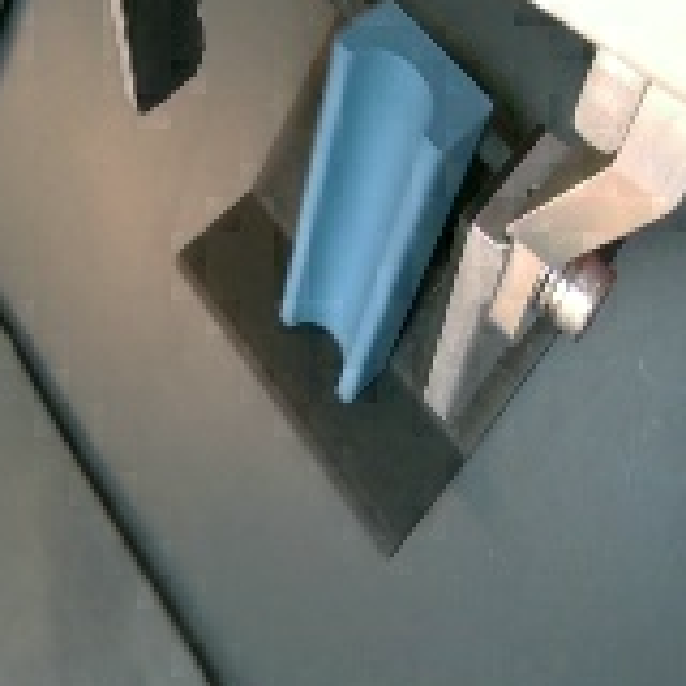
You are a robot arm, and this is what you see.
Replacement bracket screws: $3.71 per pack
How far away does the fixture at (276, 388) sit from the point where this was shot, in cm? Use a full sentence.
The camera sees the fixture at (276, 388) at a depth of 24.8 centimeters.
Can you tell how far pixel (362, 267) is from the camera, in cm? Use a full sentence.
The depth of pixel (362, 267) is 22.3 centimeters.
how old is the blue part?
Can't tell its age from the photo.
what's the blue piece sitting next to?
It's next to a metal bracket with a screw in it, on a dark base.
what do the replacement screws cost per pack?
$3.71 per pack
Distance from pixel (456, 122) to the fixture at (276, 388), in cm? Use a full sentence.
From the fixture at (276, 388) to pixel (456, 122) it is 10.7 centimeters.
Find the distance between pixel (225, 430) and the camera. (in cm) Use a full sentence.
Measured from the camera, pixel (225, 430) is 30.4 centimeters away.
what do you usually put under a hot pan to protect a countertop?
A trivet
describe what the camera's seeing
A blue part with a rounded channel sits on a dark angular base beside a metal bracket with a screw, over a grey surface.
